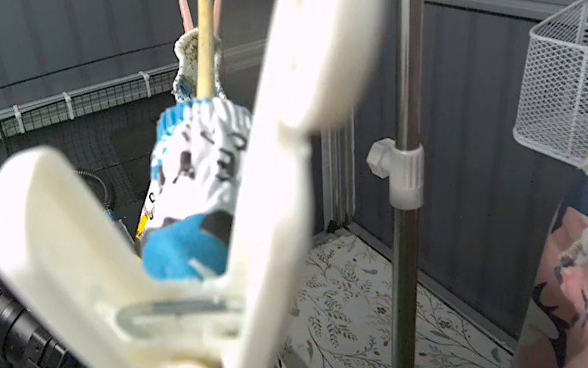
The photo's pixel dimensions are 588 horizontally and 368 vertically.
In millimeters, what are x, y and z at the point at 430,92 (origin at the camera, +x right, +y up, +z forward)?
(201, 135, 827)

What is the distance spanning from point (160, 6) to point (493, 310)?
0.68 m

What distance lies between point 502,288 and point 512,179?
0.17 m

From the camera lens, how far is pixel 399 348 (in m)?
0.53

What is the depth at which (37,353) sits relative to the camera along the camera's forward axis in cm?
32.3

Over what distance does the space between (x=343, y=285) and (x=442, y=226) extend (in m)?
0.19

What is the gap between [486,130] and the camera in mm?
765

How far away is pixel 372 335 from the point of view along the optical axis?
83.4cm

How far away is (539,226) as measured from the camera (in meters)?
0.75

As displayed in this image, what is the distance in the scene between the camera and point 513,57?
0.70m

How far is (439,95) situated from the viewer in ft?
2.67

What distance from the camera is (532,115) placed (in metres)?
0.56

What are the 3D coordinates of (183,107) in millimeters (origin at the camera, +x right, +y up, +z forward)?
(-25, 16, 108)

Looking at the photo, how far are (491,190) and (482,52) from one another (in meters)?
0.19

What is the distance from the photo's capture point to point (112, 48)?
731 mm

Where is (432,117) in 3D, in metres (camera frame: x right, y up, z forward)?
(0.206, 0.099, 0.839)

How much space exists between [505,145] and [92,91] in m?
0.59
